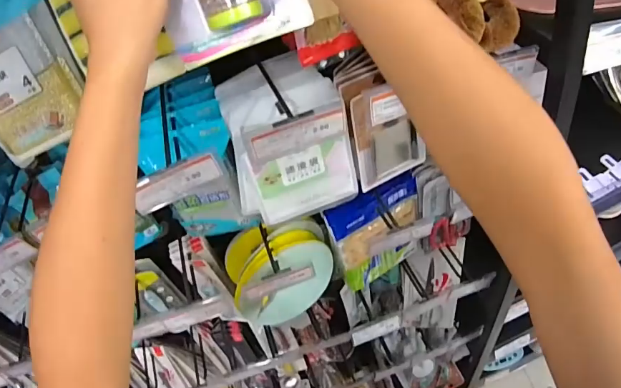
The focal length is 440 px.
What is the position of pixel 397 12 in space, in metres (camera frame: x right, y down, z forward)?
(0.050, -0.106, 0.237)

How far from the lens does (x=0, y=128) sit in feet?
1.31

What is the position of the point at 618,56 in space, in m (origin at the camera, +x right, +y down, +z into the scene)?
(0.368, -0.172, 0.415)

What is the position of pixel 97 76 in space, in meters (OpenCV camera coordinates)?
(-0.132, -0.074, 0.243)

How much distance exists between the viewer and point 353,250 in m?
0.69

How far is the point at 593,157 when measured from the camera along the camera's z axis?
0.73m

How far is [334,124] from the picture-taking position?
43.1 cm

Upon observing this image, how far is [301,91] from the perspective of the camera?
20.38 inches

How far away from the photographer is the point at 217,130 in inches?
20.06

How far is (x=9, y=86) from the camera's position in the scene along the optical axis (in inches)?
14.51

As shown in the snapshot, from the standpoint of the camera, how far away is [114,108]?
0.24 m

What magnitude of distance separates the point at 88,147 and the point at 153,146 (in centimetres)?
31.4

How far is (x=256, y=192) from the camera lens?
53.8 centimetres

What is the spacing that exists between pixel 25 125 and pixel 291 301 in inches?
19.56

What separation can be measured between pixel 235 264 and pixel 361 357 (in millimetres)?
833

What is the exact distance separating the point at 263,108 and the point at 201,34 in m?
0.20
